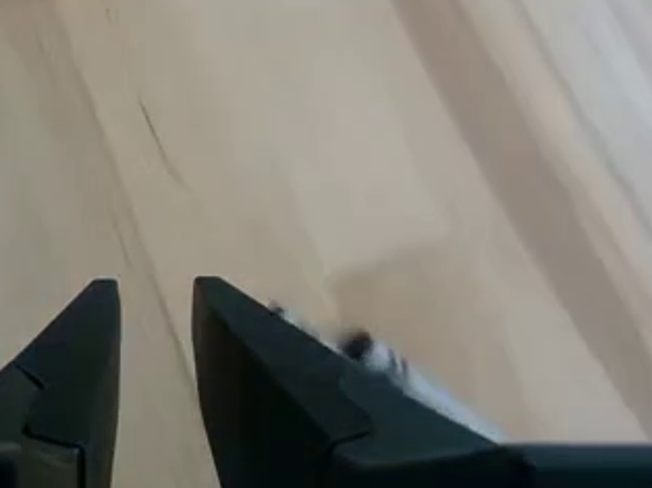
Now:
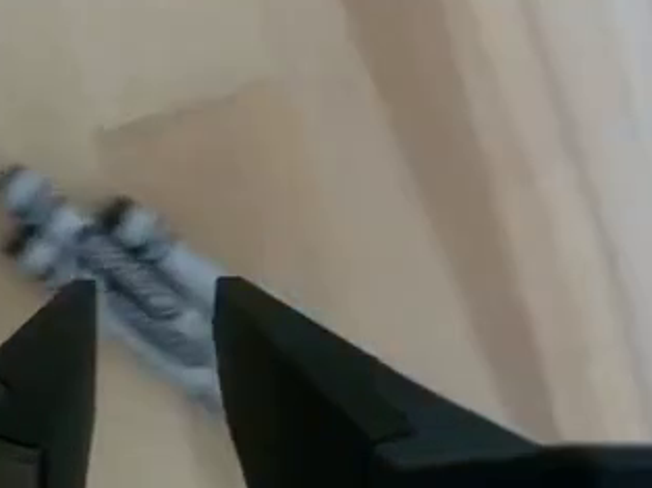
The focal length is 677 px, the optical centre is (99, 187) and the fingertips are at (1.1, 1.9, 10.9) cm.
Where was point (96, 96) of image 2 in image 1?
[319, 249]
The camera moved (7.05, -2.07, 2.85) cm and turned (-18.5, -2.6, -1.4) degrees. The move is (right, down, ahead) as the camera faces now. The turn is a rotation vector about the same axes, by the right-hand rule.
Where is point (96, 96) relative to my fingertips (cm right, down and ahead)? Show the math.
Same point in image 1: (319, 249)
Lens distortion: small
Corrected for the turn = (319, 249) rotated by (18.5, 2.6, 1.4) degrees = (360, 33)
Parallax in x = 360 − 96 = 264 px
Pixels from centre = 360 − 99 = 261 px
Depth = (focal length × move right − pixels from centre × move ahead) ÷ parallax = (677 × 7.05 − 261 × 2.85) ÷ 264 = (4772.85 − 743.85) ÷ 264 = 4029 ÷ 264 = 15.3 cm
Right of the camera = (x − centre x) × depth ÷ focal length = (96 − 99) × 15.3 ÷ 677 = -0.1 cm
Down from the camera = (y − centre y) × depth ÷ focal length = (96 − 187) × 15.3 ÷ 677 = -2.1 cm
Offset = (right, down, depth) − fingertips = (-0.1, -2.1, 15.3) − (1.1, 1.9, 10.9) = (-1.2, -4.0, 4.4) cm
Between the fingers? no
